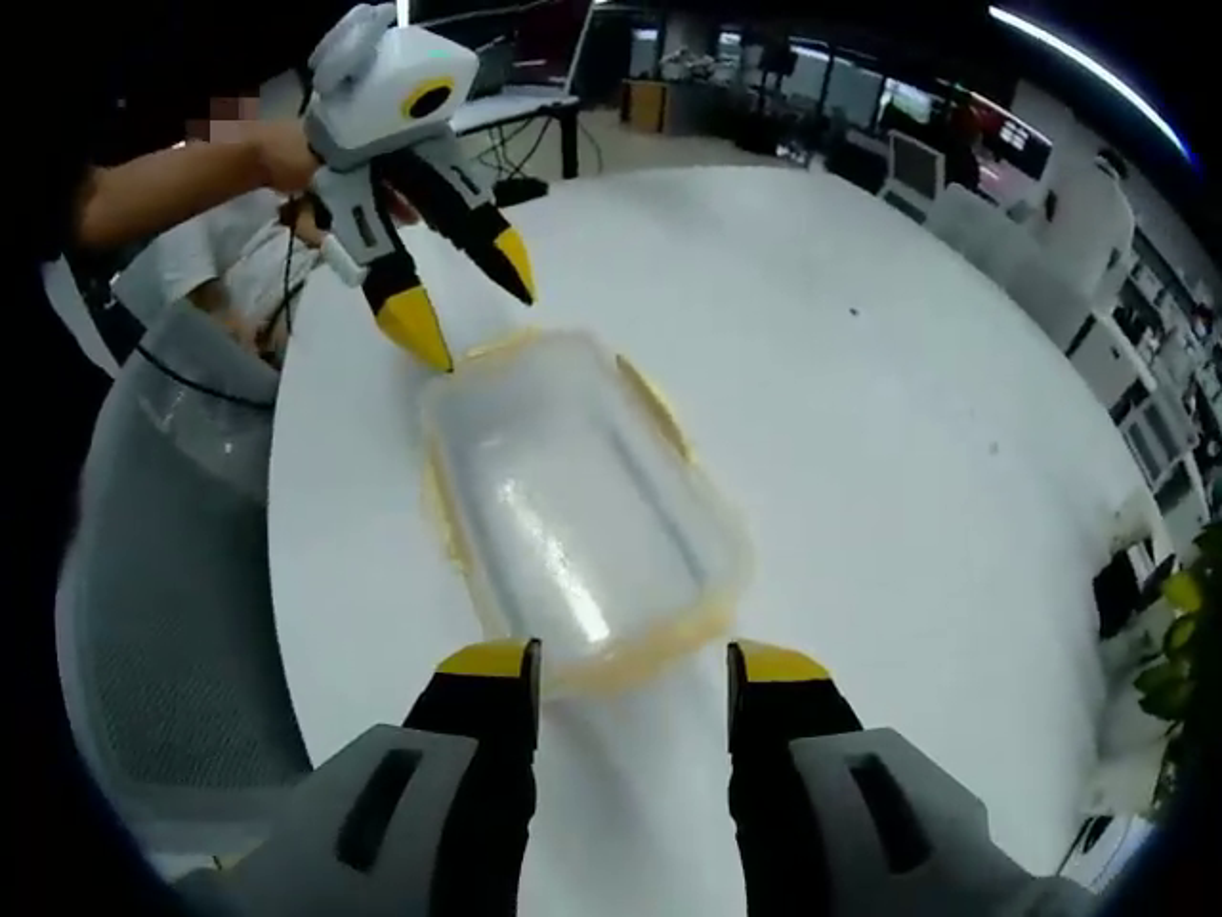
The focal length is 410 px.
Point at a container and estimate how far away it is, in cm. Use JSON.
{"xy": [596, 545], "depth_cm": 22.7}
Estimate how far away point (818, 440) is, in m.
0.270
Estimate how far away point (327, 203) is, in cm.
12.4
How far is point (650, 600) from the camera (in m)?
0.210
